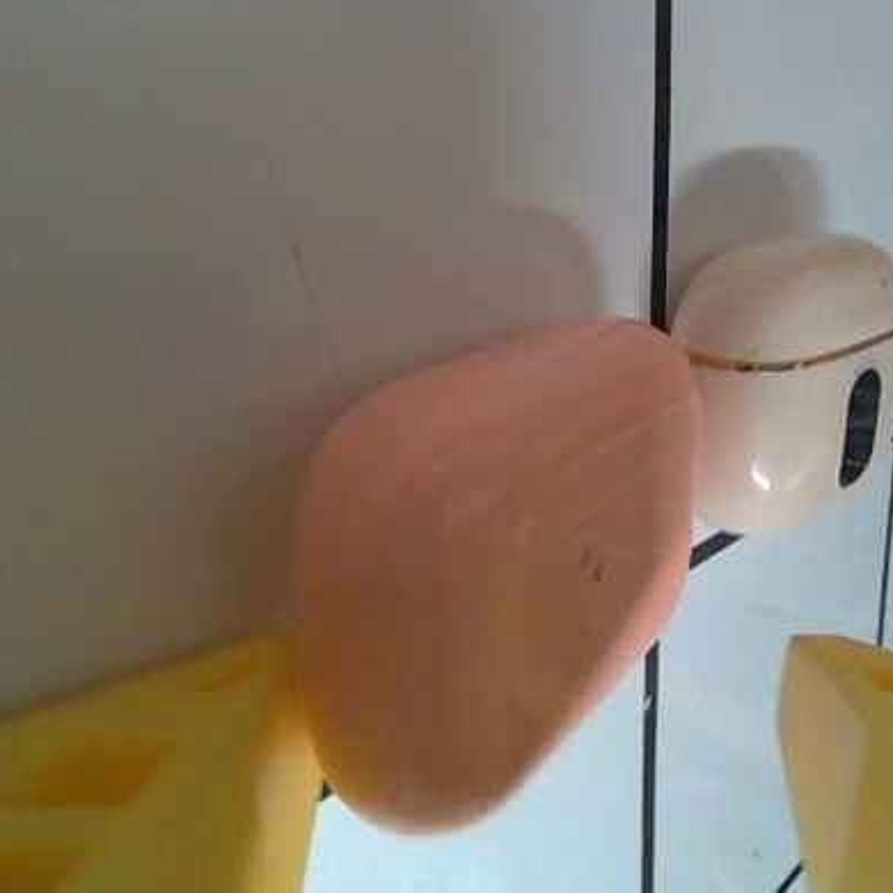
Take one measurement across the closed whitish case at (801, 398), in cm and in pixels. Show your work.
True size ~ 4.1 cm
Edge pixels: (779, 241), (817, 511)
Size in the image = sqrt((817 - 779)**2 + (511 - 241)**2) = 273 px
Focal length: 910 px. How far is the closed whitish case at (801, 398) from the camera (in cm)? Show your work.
Distance = focal length * true size / size in the image = 910 * 4.1 / 273 = 13.7 cm
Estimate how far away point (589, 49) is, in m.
0.117
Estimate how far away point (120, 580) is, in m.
0.082
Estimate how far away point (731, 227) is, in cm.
14.8
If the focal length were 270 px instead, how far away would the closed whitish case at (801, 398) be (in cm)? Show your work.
Distance = focal length * true size / size in the image = 270 * 4.1 / 273 = 4.1 cm
